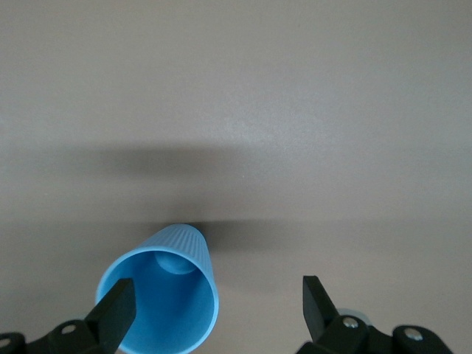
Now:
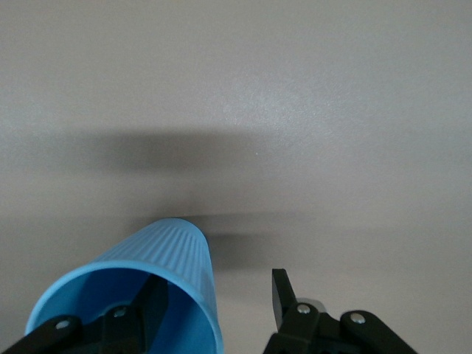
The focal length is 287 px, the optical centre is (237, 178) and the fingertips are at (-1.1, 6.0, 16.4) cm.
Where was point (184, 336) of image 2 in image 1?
[191, 304]
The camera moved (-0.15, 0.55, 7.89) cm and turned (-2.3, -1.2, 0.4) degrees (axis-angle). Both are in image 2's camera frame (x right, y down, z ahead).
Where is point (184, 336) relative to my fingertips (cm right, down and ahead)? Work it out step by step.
Same point in image 1: (191, 304)
Lens distortion: small
Without the rotation = (191, 304) rotated by (2.3, 1.2, -0.4) degrees = (199, 290)
Parallax in y = 290 − 336 = -46 px
Pixels from centre = 290 − 178 = 112 px
Depth = (focal length × move down − pixels from centre × move ahead) / parallax = (287 × 0.55 − 112 × 7.89) / (-46) = (157.85 − 883.68) / (-46) = -725.83 / (-46) = 15.8 cm
Right of the camera = (x − centre x) × depth / focal length = (184 − 237) × 15.8 / 287 = -2.9 cm
Down from the camera = (y − centre y) × depth / focal length = (336 − 178) × 15.8 / 287 = 8.7 cm
From the fingertips = (right, down, depth) − fingertips = (-2.9, 8.7, 15.8) − (-1.1, 6.0, 16.4) = (-1.8, 2.7, -0.6) cm
Would the fingertips close on that exact spot? no
